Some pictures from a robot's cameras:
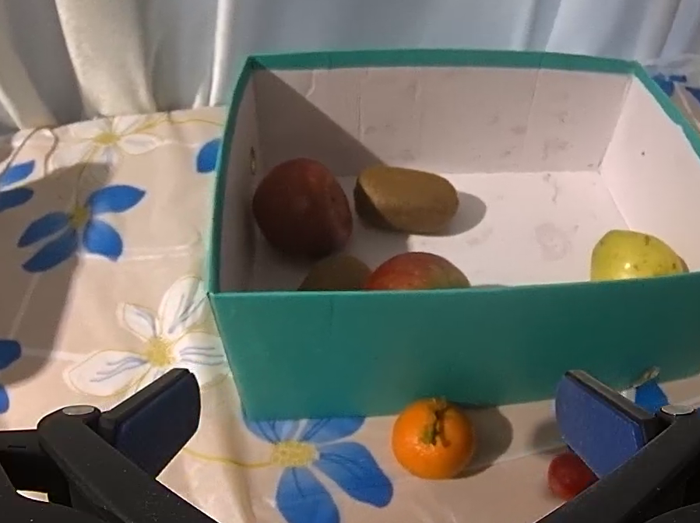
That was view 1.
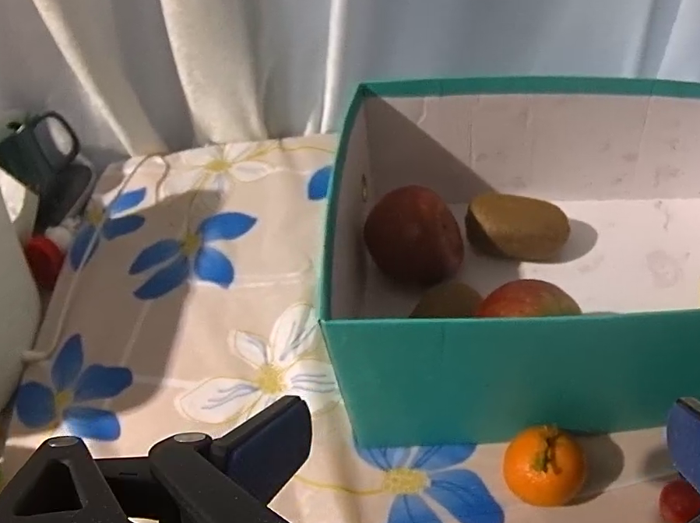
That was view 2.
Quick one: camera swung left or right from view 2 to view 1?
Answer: right
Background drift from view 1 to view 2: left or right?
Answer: right
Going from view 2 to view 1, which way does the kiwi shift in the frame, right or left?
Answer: left
